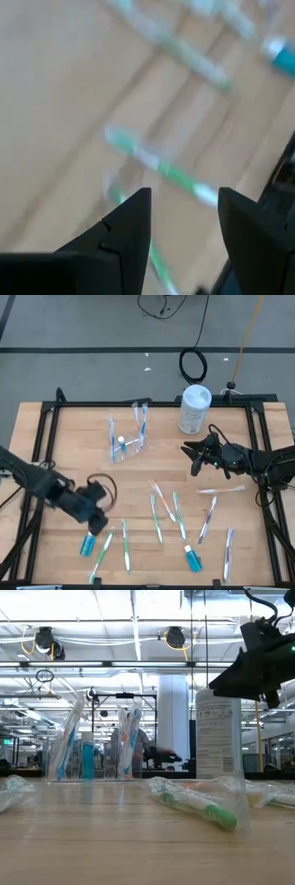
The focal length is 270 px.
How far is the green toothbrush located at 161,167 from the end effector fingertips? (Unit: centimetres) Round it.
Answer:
18 cm.
